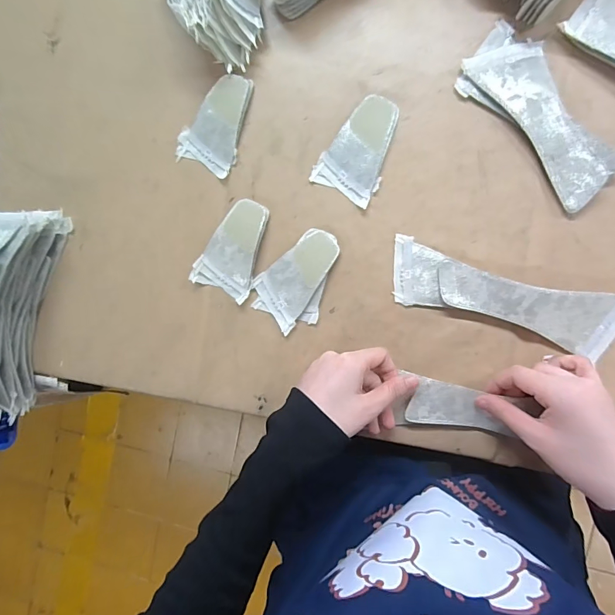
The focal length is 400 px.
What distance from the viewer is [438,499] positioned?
31.5 cm

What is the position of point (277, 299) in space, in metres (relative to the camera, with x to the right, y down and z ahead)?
(-0.029, -0.008, 0.387)

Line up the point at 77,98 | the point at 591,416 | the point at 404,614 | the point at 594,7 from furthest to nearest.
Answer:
the point at 77,98, the point at 594,7, the point at 591,416, the point at 404,614

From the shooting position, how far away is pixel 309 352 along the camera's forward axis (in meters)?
0.386

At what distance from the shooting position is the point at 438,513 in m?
0.297

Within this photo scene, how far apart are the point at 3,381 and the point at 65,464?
3.092ft

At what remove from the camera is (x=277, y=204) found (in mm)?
392

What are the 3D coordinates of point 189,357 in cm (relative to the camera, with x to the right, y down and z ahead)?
(-12.2, 5.2, 40.7)

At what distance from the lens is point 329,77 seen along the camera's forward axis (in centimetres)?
38.7

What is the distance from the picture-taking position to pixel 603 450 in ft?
0.915

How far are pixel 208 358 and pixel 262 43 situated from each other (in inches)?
12.52

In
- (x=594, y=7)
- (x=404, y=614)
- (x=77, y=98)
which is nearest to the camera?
(x=404, y=614)

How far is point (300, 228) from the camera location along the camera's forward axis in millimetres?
389

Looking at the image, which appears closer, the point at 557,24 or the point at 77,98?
the point at 557,24

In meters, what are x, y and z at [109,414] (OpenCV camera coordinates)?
(-0.578, 0.314, 1.156)

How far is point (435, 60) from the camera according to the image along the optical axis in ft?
1.207

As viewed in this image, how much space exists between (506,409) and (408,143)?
25.4 centimetres

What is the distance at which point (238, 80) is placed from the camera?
0.391m

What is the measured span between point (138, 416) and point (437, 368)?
1031 mm

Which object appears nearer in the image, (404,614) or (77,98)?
(404,614)

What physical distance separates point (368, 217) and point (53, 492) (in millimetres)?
1293

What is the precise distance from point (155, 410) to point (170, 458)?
149 millimetres
